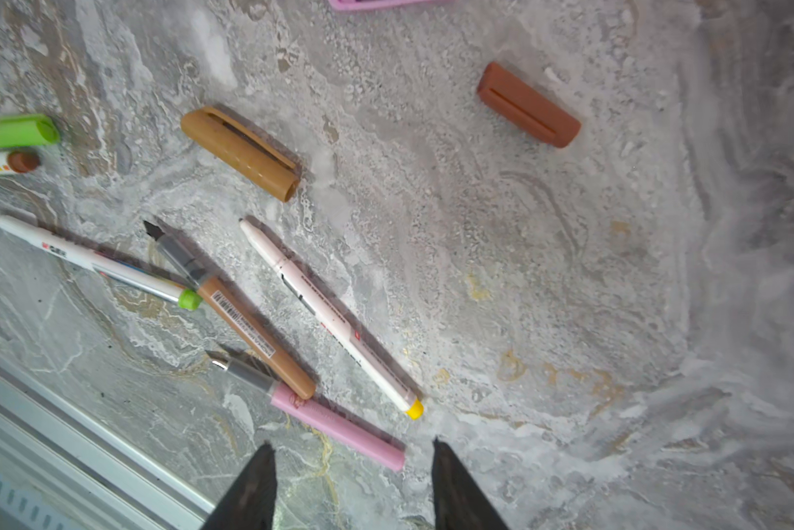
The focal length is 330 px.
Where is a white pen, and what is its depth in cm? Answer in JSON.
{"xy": [300, 285], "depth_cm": 16.3}
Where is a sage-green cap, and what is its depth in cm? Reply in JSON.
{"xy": [22, 130], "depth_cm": 16.5}
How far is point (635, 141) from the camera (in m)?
0.13
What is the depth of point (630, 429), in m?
0.16
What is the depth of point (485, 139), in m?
0.14
